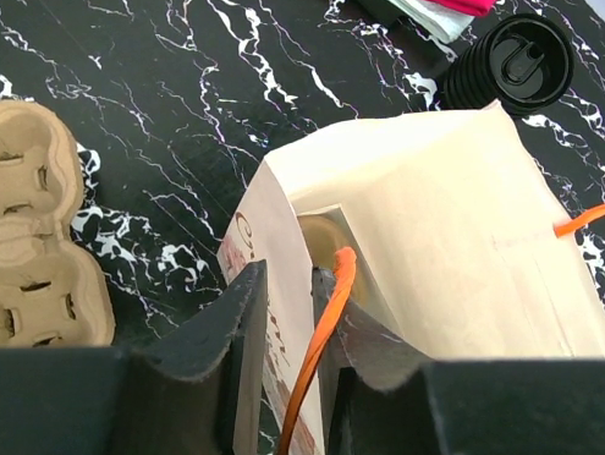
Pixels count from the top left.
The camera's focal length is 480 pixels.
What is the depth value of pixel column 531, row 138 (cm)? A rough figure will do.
Somewhere near 53 cm.

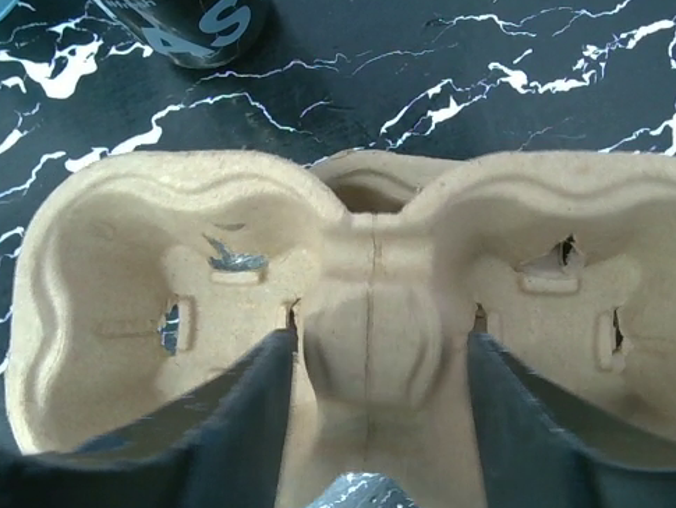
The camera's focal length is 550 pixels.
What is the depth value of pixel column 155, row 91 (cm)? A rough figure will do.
Somewhere near 29 cm.

